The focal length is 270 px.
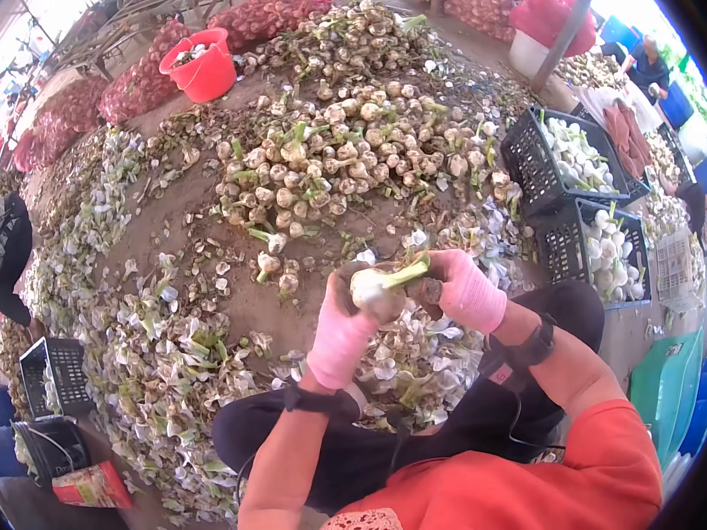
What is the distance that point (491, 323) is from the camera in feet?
0.82

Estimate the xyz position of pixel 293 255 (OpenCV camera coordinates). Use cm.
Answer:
(-16.6, -2.6, 73.5)

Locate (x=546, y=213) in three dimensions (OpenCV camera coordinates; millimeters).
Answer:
(612, -157, 684)

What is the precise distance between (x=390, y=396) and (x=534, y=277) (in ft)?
1.84

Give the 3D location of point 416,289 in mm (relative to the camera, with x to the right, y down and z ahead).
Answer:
(68, 26, 287)

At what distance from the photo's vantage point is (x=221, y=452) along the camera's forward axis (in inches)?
10.20

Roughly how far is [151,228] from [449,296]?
3.098 feet

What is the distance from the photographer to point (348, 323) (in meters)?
0.27

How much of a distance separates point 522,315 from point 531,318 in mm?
13

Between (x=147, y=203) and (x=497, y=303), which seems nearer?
(x=497, y=303)

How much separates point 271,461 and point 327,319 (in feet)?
0.57

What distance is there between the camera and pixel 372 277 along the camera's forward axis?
299 mm

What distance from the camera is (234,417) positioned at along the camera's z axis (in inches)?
11.07

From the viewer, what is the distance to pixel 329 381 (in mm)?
257

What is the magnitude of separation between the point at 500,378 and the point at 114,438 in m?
1.06

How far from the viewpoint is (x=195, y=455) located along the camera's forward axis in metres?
0.50

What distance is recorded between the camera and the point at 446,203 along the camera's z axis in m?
0.75

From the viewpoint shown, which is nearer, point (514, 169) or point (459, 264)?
point (459, 264)

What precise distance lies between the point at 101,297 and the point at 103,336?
0.15 meters

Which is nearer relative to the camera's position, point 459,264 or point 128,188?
point 459,264

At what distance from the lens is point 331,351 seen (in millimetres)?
258
